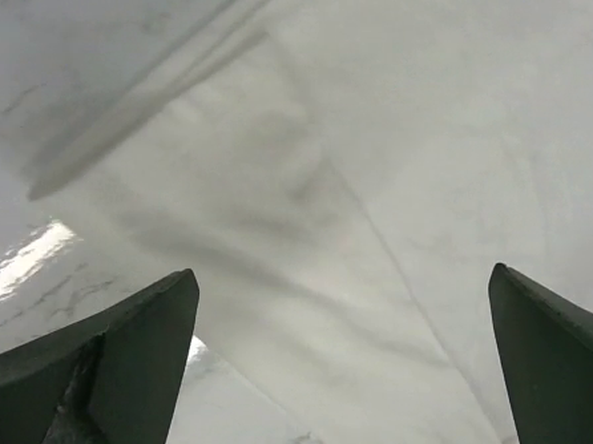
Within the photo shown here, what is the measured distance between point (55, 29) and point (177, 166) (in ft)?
0.224

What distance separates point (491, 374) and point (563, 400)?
0.373m

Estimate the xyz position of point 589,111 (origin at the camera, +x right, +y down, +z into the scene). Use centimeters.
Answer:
(23.4, -8.9, 39.3)

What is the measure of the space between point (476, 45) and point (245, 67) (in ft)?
0.503

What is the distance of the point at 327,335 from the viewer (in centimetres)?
31.3

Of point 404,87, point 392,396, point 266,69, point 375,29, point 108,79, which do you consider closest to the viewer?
point 108,79

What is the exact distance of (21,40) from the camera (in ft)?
0.611

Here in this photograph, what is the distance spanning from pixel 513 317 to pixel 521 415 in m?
0.023

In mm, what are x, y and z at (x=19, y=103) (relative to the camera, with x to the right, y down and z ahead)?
(-97, -42, 192)

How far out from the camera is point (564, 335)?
93 mm

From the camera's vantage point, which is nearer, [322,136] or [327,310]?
[322,136]

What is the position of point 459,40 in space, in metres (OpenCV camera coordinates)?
(0.095, -0.106, 0.294)

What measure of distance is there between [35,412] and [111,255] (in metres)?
0.157

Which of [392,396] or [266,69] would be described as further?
[392,396]

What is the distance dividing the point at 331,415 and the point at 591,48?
324 millimetres

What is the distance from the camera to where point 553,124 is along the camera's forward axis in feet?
1.219

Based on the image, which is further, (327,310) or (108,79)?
(327,310)

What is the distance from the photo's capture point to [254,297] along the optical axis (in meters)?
0.274

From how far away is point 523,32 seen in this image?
1.054ft

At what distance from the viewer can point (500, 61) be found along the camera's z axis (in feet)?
1.047

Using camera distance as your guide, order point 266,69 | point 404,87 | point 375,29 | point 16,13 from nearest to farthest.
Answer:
point 16,13
point 266,69
point 375,29
point 404,87

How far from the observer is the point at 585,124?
0.395 m

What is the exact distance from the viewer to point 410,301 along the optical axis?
0.344m
